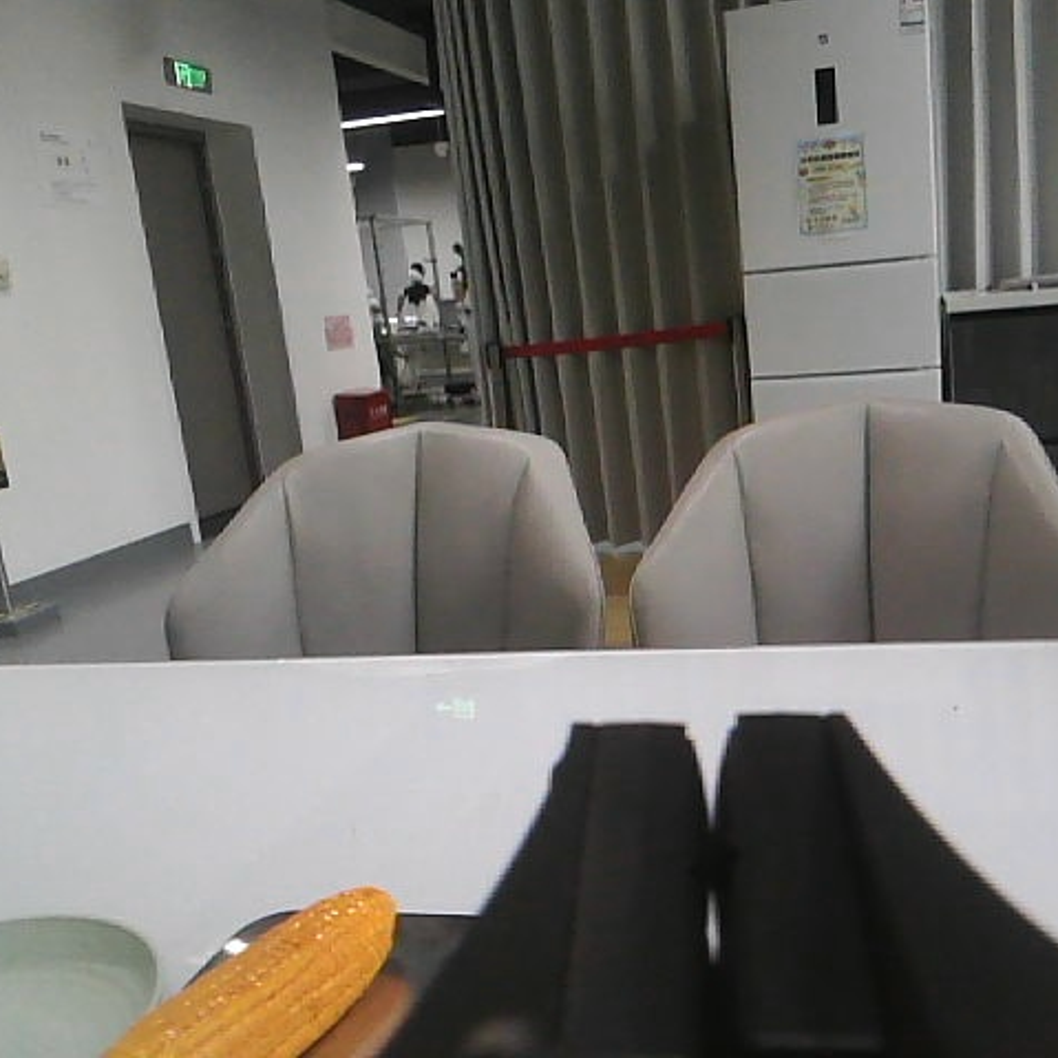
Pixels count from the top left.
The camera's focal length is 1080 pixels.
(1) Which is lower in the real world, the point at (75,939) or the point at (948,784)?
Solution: the point at (948,784)
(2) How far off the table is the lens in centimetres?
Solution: 31.0 centimeters
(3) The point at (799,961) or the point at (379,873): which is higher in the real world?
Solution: the point at (799,961)
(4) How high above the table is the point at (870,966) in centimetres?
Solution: 26.0 centimeters
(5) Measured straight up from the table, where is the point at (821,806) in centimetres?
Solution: 26.2 centimeters
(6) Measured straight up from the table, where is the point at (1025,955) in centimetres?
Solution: 26.2 centimeters
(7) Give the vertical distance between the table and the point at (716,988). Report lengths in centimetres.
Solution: 26.0 centimeters
